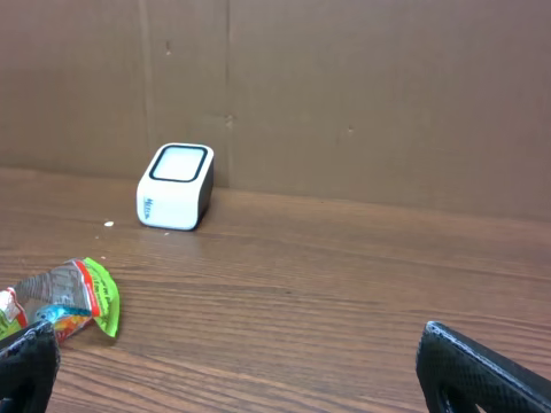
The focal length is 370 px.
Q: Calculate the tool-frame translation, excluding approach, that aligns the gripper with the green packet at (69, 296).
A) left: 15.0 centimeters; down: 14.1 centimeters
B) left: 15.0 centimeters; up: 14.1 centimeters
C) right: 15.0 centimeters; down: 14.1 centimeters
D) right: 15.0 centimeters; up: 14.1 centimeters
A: A) left: 15.0 centimeters; down: 14.1 centimeters
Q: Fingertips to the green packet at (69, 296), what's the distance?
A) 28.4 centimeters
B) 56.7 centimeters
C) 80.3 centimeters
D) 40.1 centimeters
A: A) 28.4 centimeters
